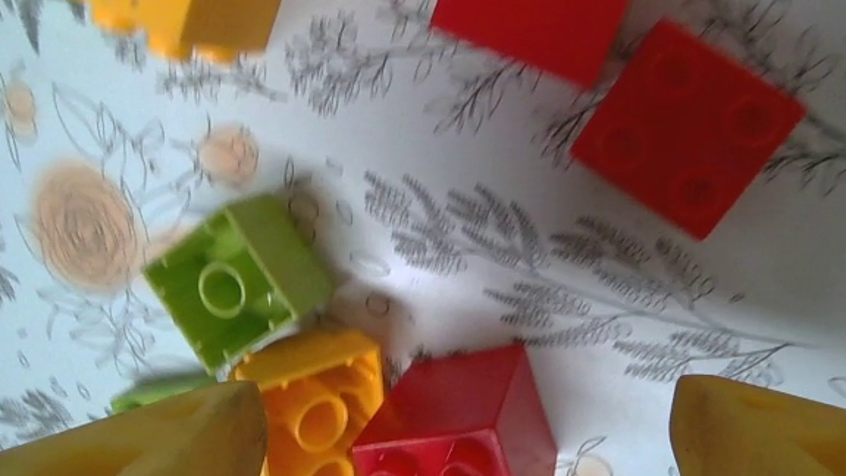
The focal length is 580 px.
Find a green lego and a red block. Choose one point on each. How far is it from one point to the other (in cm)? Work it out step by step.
Green lego: at (243, 275), depth ≈ 13.7 cm
Red block: at (686, 128), depth ≈ 10.7 cm
Difference in the image plane ≈ 10.0 cm
Depth difference = 13.7 − 10.7 = 3.0 cm
Total distance = √(difference in the image plane² + depth difference²) = √(10.0² + 3.0²) = 10.4 cm
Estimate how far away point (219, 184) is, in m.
0.158
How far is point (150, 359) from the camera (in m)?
0.175
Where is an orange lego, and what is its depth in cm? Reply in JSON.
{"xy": [317, 378], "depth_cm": 13.5}
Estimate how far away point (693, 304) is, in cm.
13.1
